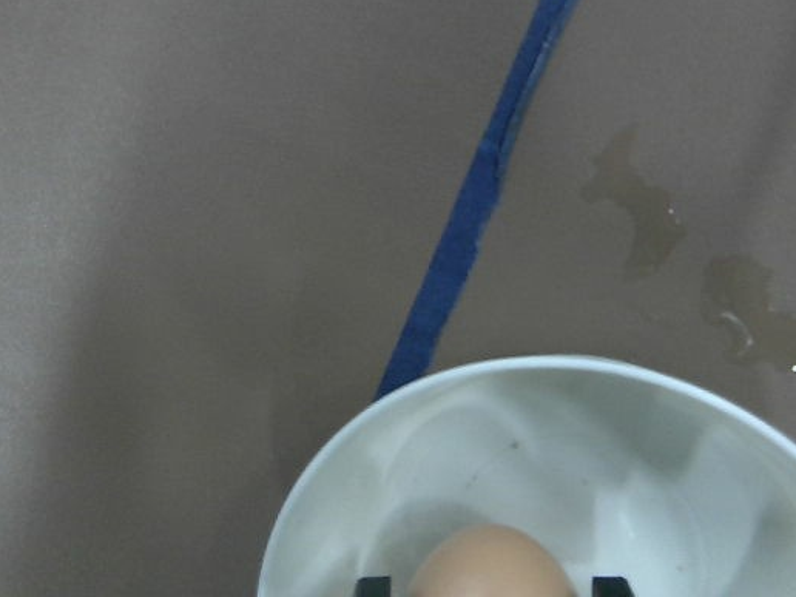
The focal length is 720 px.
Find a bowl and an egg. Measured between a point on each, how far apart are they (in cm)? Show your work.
Bowl: pixel (642, 477), depth ~ 16.8 cm
Egg: pixel (488, 559), depth ~ 16.1 cm
Difference in the image plane ~ 4.0 cm
Depth difference = 16.8 - 16.1 = 0.7 cm
Distance = sqrt(difference in the image plane**2 + depth difference**2) = sqrt(4.0**2 + 0.7**2) = 4.1 cm
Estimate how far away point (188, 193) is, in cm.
19.0
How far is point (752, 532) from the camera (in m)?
0.16
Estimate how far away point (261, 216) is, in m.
0.19
